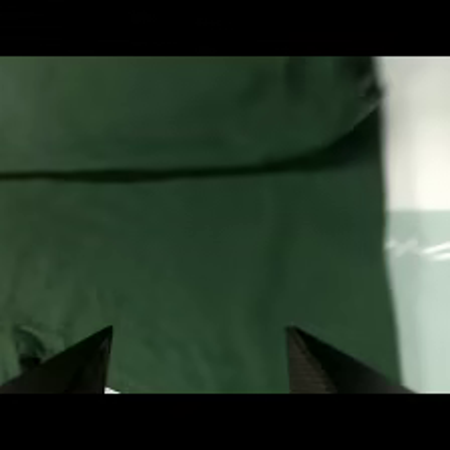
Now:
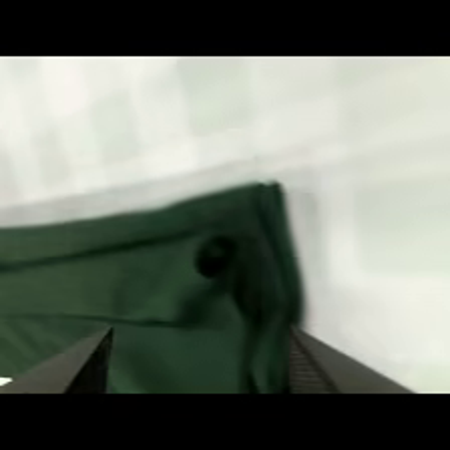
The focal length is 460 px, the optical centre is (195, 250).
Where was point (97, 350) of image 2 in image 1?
on the gripper
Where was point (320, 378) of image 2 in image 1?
on the gripper
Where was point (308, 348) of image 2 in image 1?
on the gripper
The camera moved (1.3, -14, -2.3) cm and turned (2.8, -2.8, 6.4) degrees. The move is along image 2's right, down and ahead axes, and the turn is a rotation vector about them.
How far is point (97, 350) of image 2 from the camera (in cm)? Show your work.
Match in image 1: it moves with the camera, so can't triangulate
Estimated depth ≈ 17.0 cm
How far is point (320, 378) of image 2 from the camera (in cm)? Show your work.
Match in image 1: it moves with the camera, so can't triangulate
Estimated depth ≈ 15.8 cm
